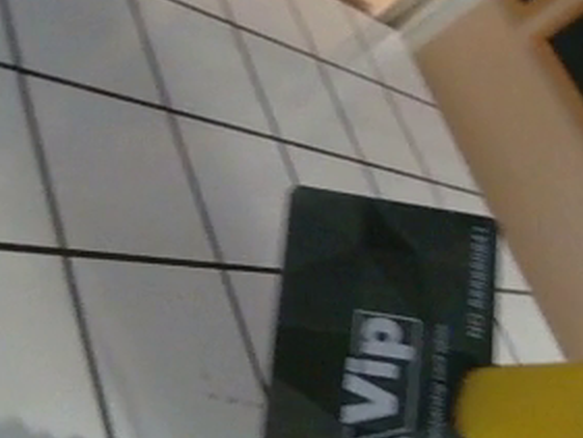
### Which is at a greater distance from the camera, pixel (322, 250) or pixel (378, 167)? Answer in JSON.
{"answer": "pixel (378, 167)"}

### Given the dark VIP card @ (378, 403) and pixel (320, 154), return the one closer to the camera. Answer in JSON.
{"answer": "dark VIP card @ (378, 403)"}

### Compute the depth of pixel (206, 339) in camera coordinates. Use centimetres. Roughly is fine. Answer in JSON.
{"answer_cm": 39}

### Looking at this photo, what's the depth of pixel (57, 266) in centimetres? Roughly is fine. Answer in JSON.
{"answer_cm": 34}

### Which one's further back, pixel (565, 30) or pixel (449, 225)? Answer in JSON.
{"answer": "pixel (565, 30)"}

